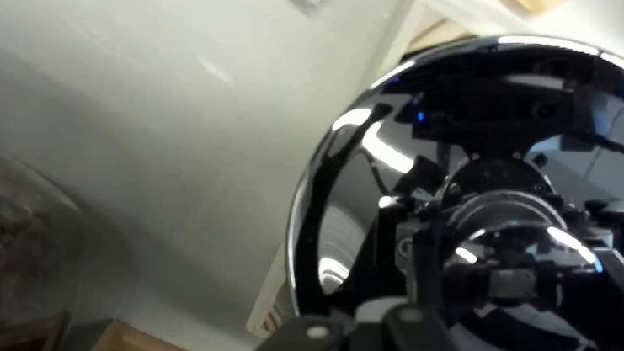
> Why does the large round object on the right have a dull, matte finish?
The large round object does not have a matte finish; its surface is glossy and mirror-like.
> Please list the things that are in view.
In view are a shiny round object with reflections, a pale surface, part of a translucent item at the left edge, brown wood-like pieces at the lower left, and dark gripper parts at the bottom.
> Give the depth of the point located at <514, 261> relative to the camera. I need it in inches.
6.6
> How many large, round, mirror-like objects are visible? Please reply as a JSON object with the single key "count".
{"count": 1}
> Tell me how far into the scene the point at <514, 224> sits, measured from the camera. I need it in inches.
6.7
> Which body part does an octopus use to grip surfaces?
An octopus grips surfaces with the suckers on its arms.
